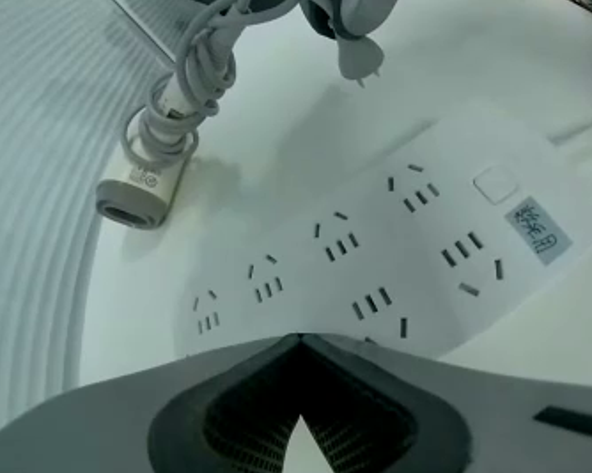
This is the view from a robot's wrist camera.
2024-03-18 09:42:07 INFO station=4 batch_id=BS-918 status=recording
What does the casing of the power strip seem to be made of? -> White plastic
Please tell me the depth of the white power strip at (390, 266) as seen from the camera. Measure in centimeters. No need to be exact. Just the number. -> 11
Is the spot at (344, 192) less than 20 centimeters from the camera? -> Yes.
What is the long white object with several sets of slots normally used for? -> Plugging in electrical devices
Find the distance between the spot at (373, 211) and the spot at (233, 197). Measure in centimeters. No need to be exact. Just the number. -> 13
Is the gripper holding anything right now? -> No, the gripper does not appear to be holding anything.
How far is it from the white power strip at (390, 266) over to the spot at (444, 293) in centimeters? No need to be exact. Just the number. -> 2
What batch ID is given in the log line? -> BS-918
